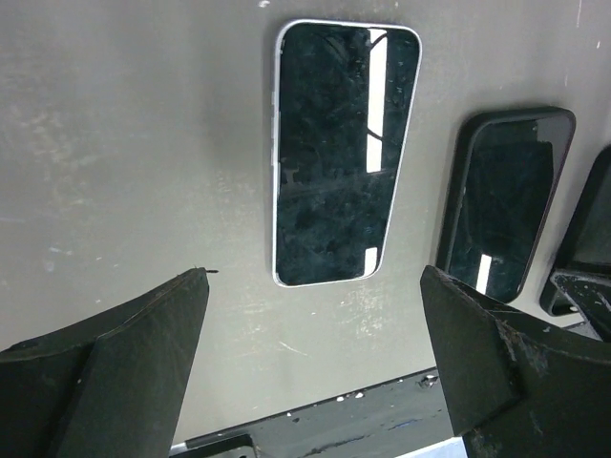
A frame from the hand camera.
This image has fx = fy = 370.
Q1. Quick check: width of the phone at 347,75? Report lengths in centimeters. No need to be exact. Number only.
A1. 7

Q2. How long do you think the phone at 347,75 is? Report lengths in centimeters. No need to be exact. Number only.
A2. 14

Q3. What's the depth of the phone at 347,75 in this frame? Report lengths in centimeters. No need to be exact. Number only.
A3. 18

